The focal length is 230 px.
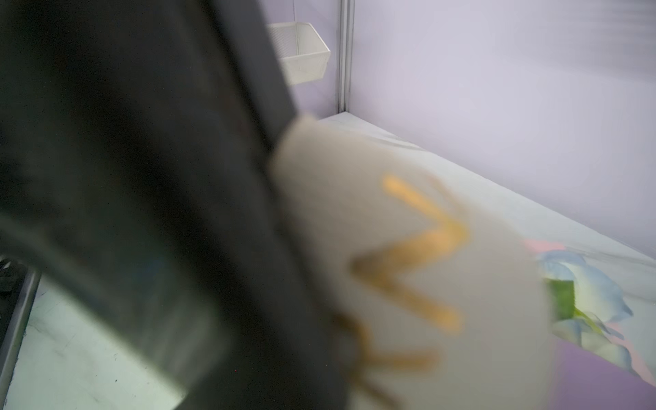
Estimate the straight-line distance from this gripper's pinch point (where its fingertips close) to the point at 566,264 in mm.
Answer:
282

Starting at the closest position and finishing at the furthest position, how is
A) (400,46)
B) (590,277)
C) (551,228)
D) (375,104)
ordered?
1. (590,277)
2. (551,228)
3. (400,46)
4. (375,104)

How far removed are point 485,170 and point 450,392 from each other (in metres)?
0.519

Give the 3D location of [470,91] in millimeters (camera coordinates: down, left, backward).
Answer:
(-197, -289, -453)

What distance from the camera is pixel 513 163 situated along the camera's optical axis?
1.412 ft

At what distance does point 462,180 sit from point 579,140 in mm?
165

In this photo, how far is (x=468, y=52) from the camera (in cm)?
43.3

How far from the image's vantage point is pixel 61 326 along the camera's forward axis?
0.268 metres

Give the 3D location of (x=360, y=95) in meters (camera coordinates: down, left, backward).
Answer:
(-0.295, -0.112, -0.701)

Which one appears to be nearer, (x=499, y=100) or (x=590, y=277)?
(x=590, y=277)

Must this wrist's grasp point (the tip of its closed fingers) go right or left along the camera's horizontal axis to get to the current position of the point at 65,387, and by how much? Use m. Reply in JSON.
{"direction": "left", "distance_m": 0.252}

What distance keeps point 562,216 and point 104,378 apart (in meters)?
0.645

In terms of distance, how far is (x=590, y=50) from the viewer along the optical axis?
316mm

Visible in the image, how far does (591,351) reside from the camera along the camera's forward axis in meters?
0.181

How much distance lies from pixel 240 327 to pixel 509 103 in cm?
53.0

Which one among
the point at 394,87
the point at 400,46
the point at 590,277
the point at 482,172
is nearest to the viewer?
the point at 590,277

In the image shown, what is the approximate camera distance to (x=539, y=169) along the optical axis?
0.401 meters

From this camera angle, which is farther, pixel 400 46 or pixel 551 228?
pixel 400 46

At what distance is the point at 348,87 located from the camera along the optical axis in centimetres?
72.9

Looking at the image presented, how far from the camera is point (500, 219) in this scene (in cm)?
37.7

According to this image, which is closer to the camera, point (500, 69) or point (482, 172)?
point (500, 69)

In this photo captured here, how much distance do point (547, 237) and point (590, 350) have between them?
0.703 feet

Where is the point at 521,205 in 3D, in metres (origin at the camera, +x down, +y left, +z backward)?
(0.011, -0.342, -0.399)

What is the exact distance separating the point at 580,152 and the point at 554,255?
21.6 centimetres

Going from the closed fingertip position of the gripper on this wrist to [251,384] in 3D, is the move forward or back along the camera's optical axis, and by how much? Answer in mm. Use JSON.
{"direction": "back", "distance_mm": 36}

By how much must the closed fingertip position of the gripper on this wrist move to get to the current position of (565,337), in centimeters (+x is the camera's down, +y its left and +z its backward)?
(5.9, -20.4, -9.8)

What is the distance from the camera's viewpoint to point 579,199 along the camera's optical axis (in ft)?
1.216
